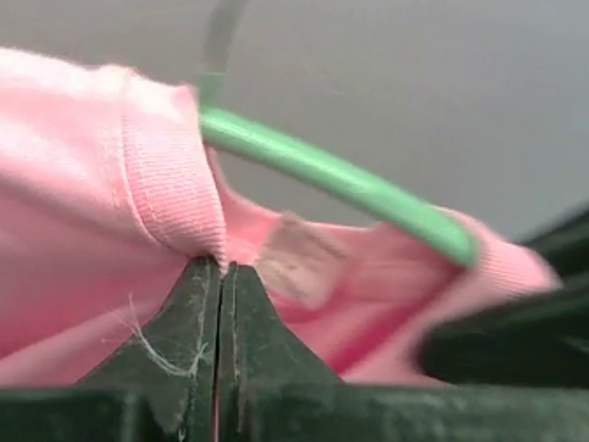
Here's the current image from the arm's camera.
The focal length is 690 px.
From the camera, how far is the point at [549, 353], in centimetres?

Around 17.9 centimetres.

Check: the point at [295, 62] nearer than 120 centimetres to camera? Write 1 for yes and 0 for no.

1

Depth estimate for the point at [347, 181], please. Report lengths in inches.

Approximately 6.6 inches.

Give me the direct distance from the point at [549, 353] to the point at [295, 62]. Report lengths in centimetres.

Close to 39.6 centimetres.

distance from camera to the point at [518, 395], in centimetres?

It's 3.6 centimetres away.

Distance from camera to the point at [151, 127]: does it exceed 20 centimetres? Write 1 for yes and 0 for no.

0

